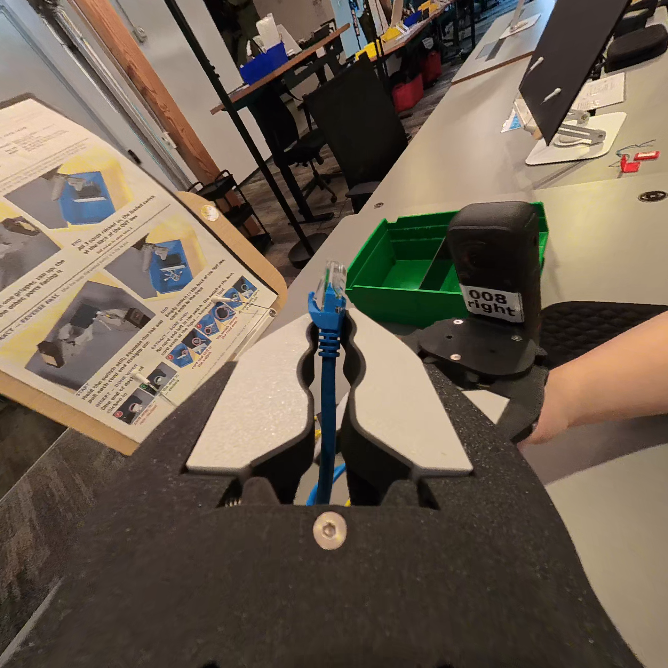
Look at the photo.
The monitor stand at (574, 144) appears at a camera distance of 71.7 cm.
The camera sees the instruction board at (126, 289) at a depth of 36.2 cm.
Of the point at (205, 130) and the green divided bin at (394, 267), nearest the camera position is the green divided bin at (394, 267).
The extra depth of the point at (428, 158) over the point at (305, 292) is 31.2 cm.
The distance of the instruction board at (126, 289) from the green divided bin at (394, 267) is about 50.2 cm.
